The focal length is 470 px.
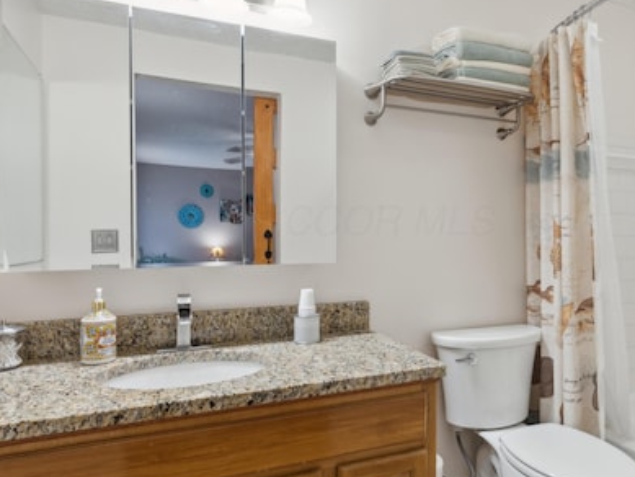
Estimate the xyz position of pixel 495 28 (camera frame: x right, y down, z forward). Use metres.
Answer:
(0.75, -0.88, 1.86)

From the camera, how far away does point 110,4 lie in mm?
1451

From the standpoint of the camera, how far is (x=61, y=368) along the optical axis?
4.38ft

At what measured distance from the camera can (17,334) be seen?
133 cm

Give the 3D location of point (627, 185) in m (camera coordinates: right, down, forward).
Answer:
(1.50, -0.26, 2.06)

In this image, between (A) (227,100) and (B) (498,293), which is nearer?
(A) (227,100)

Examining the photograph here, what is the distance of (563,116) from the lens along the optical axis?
1594 mm

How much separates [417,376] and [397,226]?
685mm

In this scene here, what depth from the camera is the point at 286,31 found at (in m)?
1.59

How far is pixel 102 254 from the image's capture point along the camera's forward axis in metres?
1.47

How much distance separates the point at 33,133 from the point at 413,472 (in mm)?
1385

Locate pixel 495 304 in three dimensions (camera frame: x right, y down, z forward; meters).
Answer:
(0.74, 0.27, 1.86)

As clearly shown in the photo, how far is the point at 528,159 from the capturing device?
1.83m

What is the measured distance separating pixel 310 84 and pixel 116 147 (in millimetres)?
627

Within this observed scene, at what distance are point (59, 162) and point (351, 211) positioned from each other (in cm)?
88

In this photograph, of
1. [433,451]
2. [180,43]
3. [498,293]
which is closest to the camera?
[433,451]

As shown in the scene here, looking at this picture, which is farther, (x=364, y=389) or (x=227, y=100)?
(x=227, y=100)

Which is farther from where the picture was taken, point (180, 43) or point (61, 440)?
point (180, 43)

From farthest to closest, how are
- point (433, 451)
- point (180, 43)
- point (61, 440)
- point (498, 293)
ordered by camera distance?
point (498, 293), point (180, 43), point (433, 451), point (61, 440)

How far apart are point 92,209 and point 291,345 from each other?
70 centimetres

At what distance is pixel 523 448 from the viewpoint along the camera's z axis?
1.44 metres

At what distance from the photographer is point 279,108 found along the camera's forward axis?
158cm

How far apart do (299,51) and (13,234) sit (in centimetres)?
98
